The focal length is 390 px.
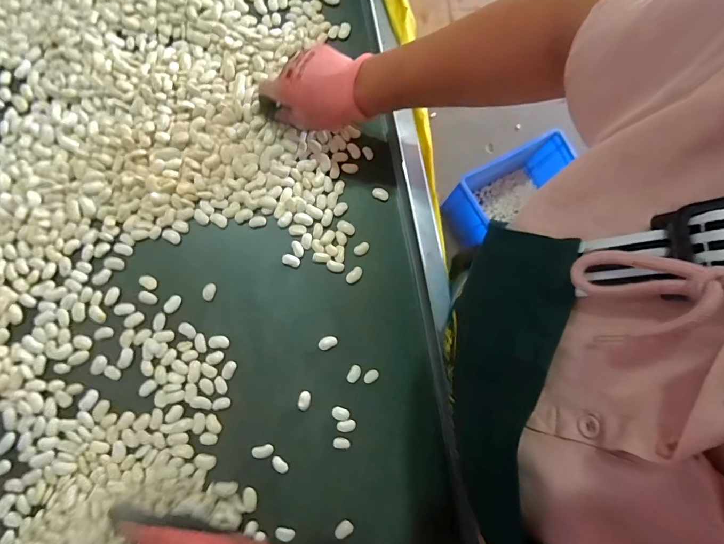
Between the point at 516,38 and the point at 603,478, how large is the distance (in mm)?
343

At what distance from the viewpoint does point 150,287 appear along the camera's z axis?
0.45m

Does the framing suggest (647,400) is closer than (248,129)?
Yes

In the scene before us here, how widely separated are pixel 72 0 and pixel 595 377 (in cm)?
69.2

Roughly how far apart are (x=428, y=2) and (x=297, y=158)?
138.6 centimetres

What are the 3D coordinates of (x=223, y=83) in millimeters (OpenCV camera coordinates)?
(-177, -239, 499)

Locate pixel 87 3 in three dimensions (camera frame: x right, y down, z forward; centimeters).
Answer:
(-34.8, -34.0, 49.4)

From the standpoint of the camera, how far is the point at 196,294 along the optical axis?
0.46 m

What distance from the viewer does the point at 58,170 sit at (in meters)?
0.46

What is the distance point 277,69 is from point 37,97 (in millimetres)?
293

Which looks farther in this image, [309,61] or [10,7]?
[10,7]

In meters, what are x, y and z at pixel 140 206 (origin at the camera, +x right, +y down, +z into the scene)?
(-0.266, -0.078, 0.466)

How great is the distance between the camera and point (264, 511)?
1.394 feet

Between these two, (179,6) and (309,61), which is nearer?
(309,61)

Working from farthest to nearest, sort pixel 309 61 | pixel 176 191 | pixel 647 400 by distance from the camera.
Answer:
pixel 176 191 > pixel 309 61 > pixel 647 400

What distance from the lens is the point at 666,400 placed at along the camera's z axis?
182mm

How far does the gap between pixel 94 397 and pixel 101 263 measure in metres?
0.15

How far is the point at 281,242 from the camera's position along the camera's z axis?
480 mm

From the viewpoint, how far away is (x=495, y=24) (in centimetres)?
34.8

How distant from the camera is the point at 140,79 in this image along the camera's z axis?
47.8cm

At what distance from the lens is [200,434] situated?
431mm

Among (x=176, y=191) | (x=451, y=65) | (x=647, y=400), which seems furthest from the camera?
(x=176, y=191)

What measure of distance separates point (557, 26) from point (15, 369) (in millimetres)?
628
